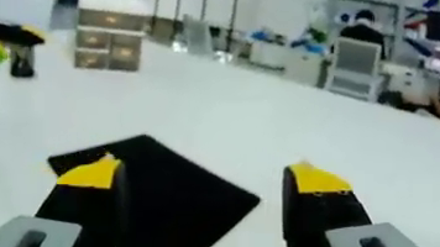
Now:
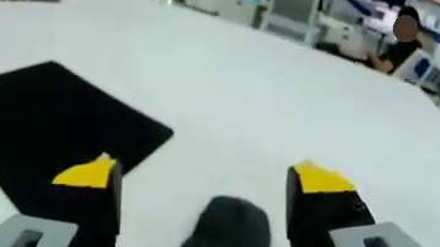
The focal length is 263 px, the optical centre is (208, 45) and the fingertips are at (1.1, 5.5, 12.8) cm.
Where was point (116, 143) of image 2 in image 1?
[210, 210]
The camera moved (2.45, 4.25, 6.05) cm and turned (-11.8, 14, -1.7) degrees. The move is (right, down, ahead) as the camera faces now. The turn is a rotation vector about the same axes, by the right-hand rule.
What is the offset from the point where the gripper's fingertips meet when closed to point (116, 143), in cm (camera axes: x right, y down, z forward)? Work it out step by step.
Match in image 1: (210, 210)
Lens distortion: too large to triangulate
Estimated depth ≈ 25.6 cm
Right of the camera ≈ -9.9 cm
Down from the camera ≈ 10.6 cm
From the fingertips = (right, down, depth) - fingertips = (-9.9, 10.6, 25.6) - (1.1, 5.5, 12.8) = (-11.0, 5.1, 12.8) cm
Between the fingers? no
